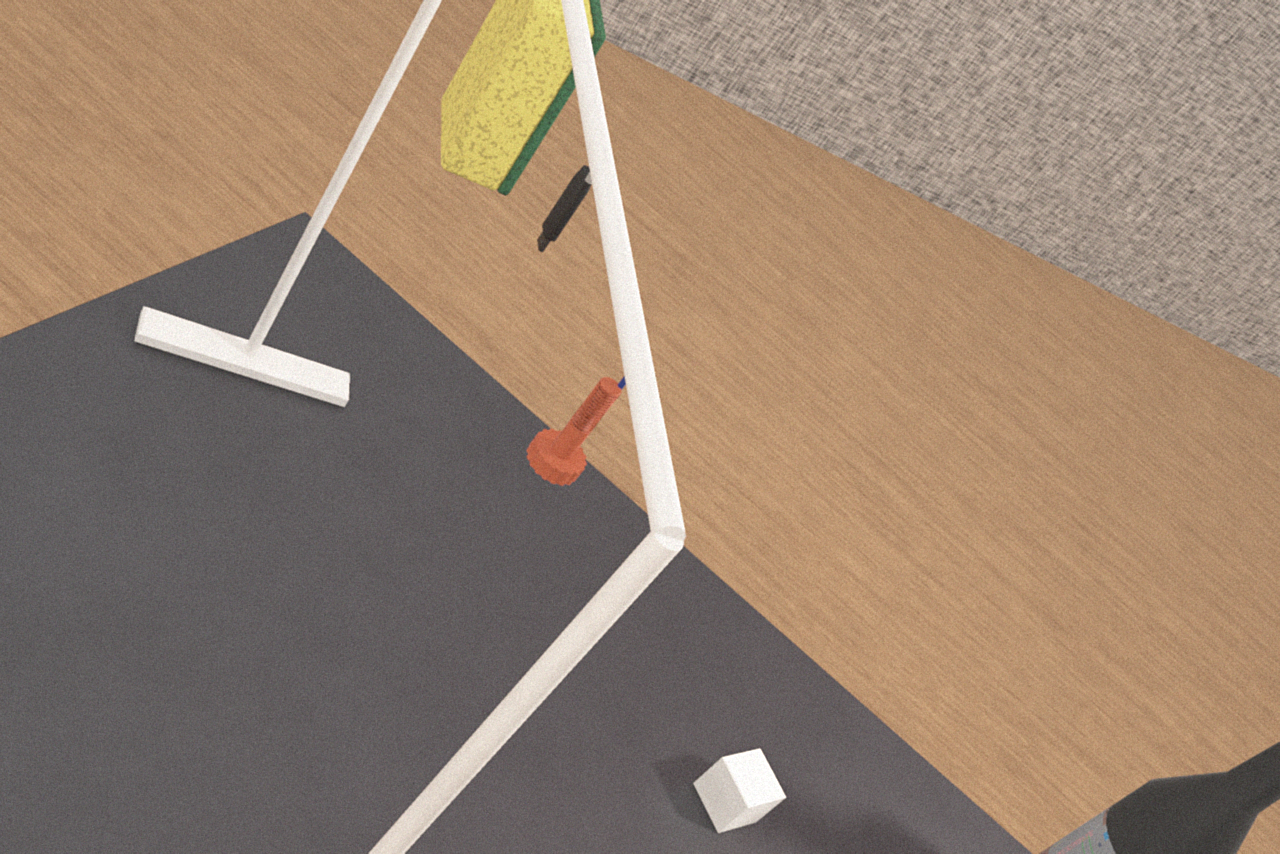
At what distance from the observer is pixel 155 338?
0.945 meters

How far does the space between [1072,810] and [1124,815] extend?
4.892 feet

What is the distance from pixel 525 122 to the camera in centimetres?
64.6

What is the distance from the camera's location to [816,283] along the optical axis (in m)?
3.141

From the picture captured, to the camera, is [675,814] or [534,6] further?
[675,814]

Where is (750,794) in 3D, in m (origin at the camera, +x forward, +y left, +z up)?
(0.919, -0.078, -0.258)

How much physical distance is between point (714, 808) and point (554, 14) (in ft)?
1.889

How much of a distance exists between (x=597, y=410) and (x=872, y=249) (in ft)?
10.316

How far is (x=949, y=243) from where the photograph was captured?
3.787m

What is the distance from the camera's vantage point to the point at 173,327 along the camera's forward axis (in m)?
0.959

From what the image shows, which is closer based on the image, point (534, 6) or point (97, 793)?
point (534, 6)

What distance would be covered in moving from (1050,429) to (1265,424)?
1346 mm

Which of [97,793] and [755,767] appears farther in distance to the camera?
[755,767]

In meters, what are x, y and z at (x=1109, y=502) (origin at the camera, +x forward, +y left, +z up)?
(3.207, -1.151, -0.185)

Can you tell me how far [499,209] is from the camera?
2594mm

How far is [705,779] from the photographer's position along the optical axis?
94.2cm

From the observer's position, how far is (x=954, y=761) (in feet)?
7.235
